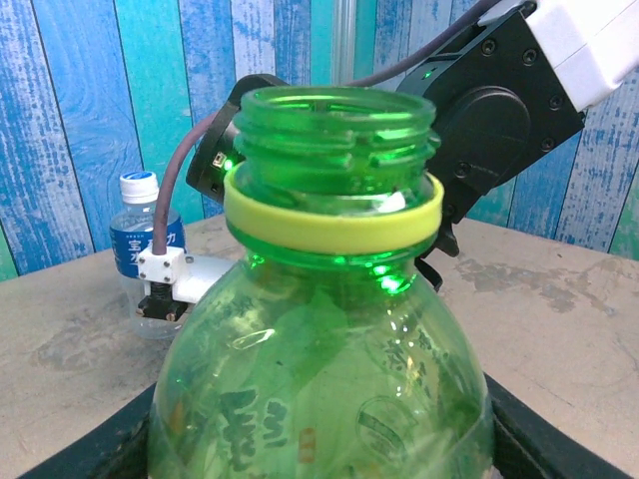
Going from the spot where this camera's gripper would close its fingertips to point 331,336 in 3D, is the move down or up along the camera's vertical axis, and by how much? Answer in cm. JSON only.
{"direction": "up", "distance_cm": 1.8}

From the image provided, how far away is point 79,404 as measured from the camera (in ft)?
1.010

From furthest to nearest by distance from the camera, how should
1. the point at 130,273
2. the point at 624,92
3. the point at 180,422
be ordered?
1. the point at 624,92
2. the point at 130,273
3. the point at 180,422

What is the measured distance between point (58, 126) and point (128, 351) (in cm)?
32.7

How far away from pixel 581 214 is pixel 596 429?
0.455 metres

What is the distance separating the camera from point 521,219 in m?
0.709

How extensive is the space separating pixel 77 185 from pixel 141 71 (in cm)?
18.7

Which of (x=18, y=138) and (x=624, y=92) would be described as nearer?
(x=18, y=138)

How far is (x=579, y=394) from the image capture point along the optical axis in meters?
0.326

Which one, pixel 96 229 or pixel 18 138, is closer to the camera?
pixel 18 138

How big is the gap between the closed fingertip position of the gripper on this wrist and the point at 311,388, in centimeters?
4.0

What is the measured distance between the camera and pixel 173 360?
0.070 m

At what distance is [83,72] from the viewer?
50.5 centimetres

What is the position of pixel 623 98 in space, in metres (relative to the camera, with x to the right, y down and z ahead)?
(0.440, -0.206, 0.561)

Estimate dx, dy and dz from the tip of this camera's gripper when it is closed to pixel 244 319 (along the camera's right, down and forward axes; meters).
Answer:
(-0.013, -0.020, -0.031)

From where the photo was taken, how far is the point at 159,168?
61.6 centimetres

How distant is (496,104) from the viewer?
151 millimetres

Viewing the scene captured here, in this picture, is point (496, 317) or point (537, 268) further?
point (537, 268)

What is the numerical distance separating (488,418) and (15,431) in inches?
13.90

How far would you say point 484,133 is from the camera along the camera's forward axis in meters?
0.156

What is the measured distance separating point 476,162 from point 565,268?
46.8cm

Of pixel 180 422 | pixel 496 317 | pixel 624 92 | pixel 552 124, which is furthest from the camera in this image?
pixel 624 92

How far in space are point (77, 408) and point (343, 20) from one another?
0.816 metres

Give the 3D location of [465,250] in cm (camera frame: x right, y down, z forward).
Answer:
(21.6, 1.6, 58.3)

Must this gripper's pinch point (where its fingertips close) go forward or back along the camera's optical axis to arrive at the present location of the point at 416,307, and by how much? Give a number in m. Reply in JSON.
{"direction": "back", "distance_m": 0.026}

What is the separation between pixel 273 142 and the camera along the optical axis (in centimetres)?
5.6

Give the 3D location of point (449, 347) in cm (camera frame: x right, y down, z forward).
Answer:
(2.3, 1.9, 7.0)
